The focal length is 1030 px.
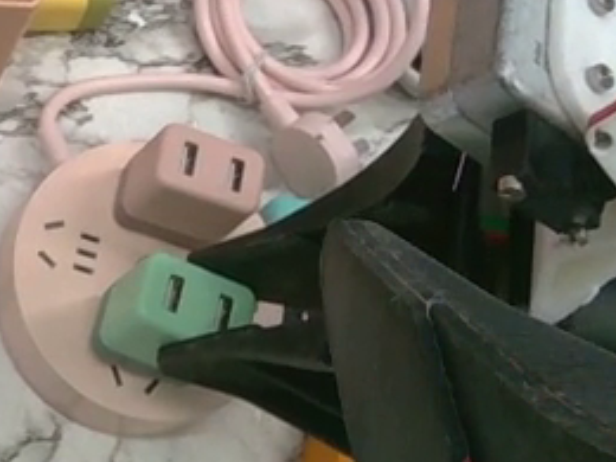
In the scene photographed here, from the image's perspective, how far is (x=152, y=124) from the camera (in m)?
0.440

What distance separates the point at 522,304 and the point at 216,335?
104mm

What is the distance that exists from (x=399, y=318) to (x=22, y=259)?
263 mm

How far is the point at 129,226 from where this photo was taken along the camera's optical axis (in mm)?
376

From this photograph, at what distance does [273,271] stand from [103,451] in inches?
4.20

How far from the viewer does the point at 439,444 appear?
110mm

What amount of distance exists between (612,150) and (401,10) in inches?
12.13

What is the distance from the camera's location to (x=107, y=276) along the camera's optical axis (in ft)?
1.226

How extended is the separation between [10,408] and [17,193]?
0.278 ft

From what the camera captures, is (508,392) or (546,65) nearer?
(508,392)

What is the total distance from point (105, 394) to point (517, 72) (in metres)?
0.208

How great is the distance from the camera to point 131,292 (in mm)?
331

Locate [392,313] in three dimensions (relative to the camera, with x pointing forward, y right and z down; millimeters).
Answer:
(124, 9, 9)

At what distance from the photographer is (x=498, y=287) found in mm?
258

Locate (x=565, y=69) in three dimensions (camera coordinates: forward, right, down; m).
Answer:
(0.207, 0.048, -0.031)

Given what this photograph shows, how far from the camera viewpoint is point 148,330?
328mm

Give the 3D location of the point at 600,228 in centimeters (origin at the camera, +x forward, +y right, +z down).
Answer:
(22.9, 5.9, -0.1)

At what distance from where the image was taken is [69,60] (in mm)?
430

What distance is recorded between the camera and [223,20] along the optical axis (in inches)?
17.85
